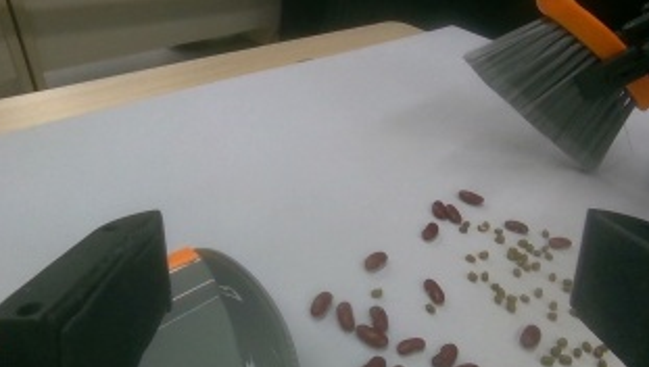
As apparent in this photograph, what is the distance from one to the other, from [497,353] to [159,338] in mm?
161

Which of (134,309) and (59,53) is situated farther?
(59,53)

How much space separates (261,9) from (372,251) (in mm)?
1593

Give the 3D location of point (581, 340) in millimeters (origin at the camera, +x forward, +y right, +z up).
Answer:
(228, 132, -81)

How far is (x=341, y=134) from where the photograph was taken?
14.76 inches

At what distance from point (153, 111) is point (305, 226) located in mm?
179

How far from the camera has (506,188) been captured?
0.336 meters

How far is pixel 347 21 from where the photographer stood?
1.487 m

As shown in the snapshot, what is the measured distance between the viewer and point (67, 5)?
1275 millimetres

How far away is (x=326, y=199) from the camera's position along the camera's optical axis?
303 millimetres

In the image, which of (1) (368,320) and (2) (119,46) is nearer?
(1) (368,320)

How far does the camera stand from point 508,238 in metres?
0.289

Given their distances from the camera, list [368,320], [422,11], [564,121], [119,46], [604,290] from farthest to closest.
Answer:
[119,46], [422,11], [564,121], [368,320], [604,290]

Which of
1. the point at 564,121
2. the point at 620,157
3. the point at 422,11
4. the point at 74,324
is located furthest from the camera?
the point at 422,11

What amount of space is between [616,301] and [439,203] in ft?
0.746

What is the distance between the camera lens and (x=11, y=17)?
1.191 m

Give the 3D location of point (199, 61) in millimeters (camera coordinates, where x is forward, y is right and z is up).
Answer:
(507, -139, 135)

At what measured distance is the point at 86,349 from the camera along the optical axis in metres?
0.062

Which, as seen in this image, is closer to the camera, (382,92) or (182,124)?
(182,124)

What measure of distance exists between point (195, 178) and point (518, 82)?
0.800ft

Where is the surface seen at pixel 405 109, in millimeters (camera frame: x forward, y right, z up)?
(427, 76, 69)

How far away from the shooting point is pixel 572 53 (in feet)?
1.079

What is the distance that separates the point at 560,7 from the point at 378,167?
0.543 ft
